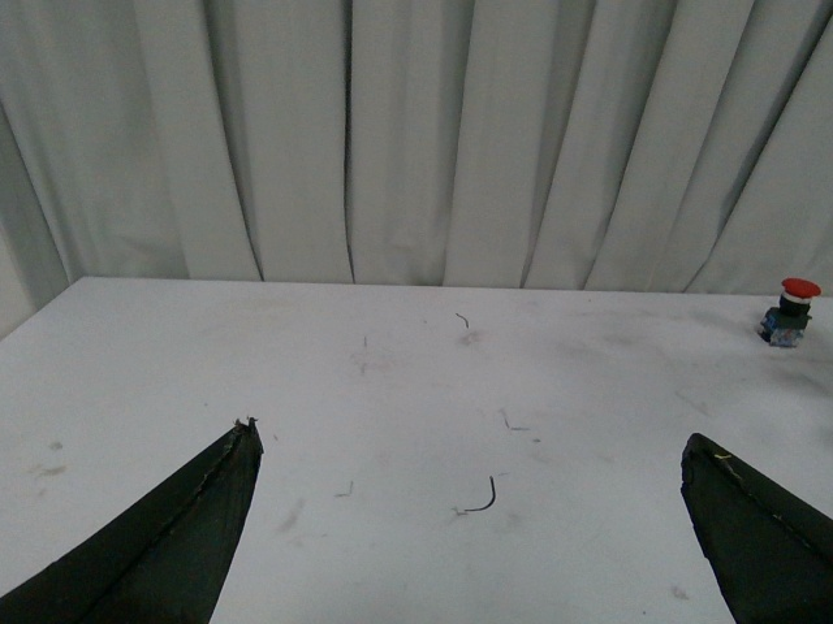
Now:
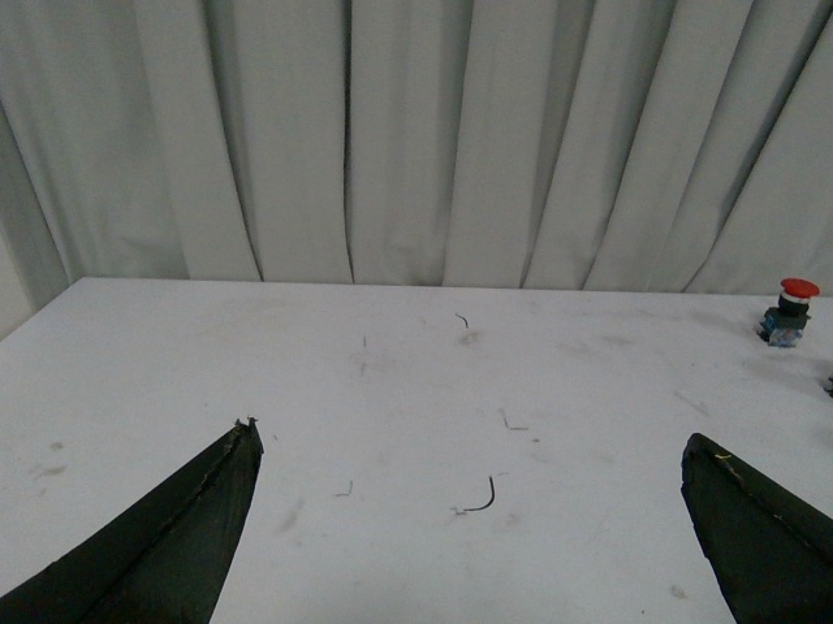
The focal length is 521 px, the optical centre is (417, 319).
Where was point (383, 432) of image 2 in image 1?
[383, 432]
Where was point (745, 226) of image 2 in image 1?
[746, 226]
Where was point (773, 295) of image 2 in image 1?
[774, 295]
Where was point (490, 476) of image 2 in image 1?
[490, 476]
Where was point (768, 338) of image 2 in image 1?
[769, 338]
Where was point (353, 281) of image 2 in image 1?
[353, 281]
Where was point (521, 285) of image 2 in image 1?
[521, 285]
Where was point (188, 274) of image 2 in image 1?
[188, 274]
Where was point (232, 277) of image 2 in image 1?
[232, 277]
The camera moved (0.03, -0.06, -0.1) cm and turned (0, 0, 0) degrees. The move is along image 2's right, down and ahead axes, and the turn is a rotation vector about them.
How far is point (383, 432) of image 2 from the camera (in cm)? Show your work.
In image 1: (383, 432)
Lens distortion: small
Corrected for the turn = (383, 432) rotated by (0, 0, 0) degrees = (383, 432)
Parallax in x = 383 - 383 = 0 px, too small to triangulate
Estimated depth: about 46.5 cm
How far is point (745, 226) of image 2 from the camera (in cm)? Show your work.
In image 1: (746, 226)
Lens distortion: small
Corrected for the turn = (746, 226) rotated by (0, 0, 0) degrees = (746, 226)
Parallax in x = 746 - 745 = 1 px, too small to triangulate
Estimated depth: about 64.4 cm
